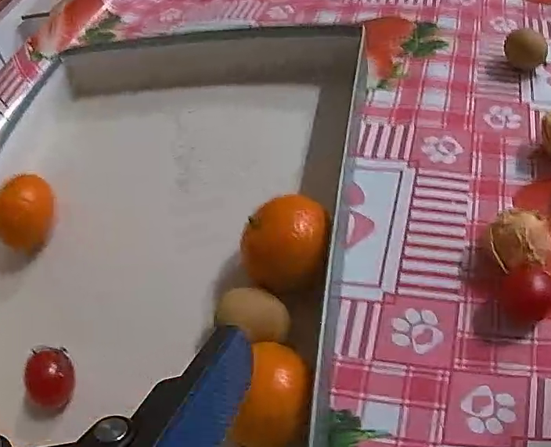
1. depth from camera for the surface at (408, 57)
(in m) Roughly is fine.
Approximately 0.27 m
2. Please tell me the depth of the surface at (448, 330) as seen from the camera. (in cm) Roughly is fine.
Approximately 17 cm
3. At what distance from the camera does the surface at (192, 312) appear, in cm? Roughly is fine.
Approximately 20 cm
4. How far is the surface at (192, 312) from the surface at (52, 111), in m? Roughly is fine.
Approximately 0.19 m
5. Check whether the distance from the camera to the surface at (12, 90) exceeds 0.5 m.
No
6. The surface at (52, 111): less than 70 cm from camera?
Yes
